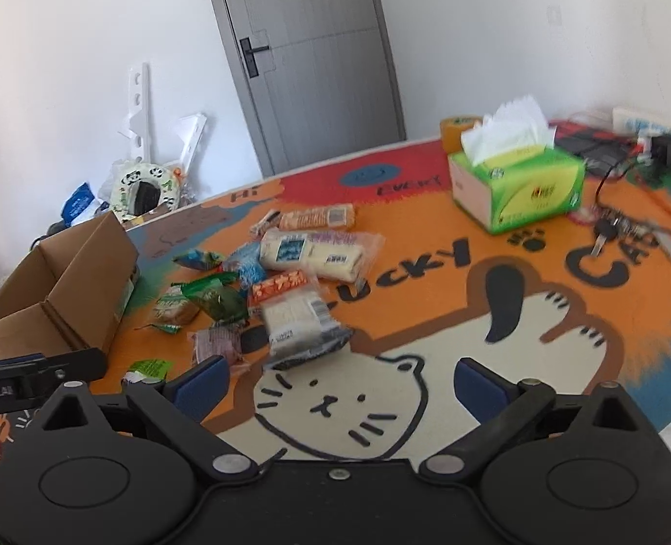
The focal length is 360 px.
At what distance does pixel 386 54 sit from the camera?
173.5 cm

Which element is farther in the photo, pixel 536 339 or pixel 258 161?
pixel 258 161

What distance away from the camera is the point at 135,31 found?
139.2cm

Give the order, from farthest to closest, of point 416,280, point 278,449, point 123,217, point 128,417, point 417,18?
point 123,217 > point 417,18 > point 416,280 > point 278,449 > point 128,417

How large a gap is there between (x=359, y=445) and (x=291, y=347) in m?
0.084

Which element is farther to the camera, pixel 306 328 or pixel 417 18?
pixel 417 18

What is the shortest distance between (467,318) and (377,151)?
452 mm

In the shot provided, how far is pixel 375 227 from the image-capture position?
1.327 ft

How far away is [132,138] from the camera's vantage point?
163.3 centimetres

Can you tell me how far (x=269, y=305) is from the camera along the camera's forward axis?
0.947ft

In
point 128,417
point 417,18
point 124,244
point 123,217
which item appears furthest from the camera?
point 123,217

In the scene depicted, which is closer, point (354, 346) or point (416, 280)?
point (354, 346)

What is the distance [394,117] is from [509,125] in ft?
5.851

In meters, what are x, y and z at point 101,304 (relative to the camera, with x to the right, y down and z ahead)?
(-0.242, 0.033, 0.319)

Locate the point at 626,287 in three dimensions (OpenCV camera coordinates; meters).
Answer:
(0.247, 0.013, 0.235)

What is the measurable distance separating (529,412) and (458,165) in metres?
0.336

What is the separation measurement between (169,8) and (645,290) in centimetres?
213.8

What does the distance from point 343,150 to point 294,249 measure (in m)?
1.788

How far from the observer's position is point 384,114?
6.320ft

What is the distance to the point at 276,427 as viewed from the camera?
0.220 meters

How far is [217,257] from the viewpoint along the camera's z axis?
403 mm

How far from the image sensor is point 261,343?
290 millimetres

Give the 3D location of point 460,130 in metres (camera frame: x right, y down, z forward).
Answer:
(0.198, -0.227, 0.522)
